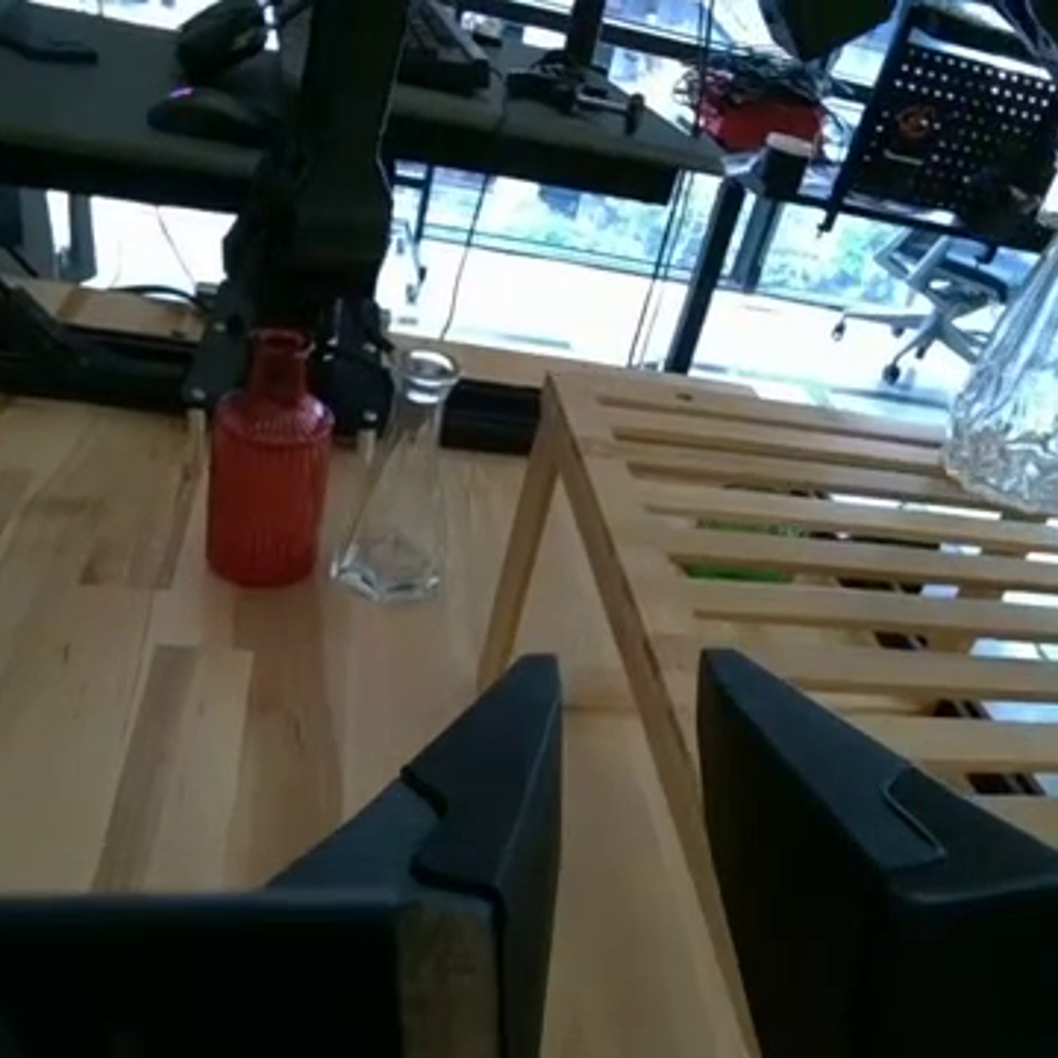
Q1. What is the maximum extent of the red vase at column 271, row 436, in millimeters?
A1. 131 mm.

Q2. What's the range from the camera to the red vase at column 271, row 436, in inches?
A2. 18.1 in.

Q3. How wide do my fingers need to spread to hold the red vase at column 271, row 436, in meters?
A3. 0.055 m.

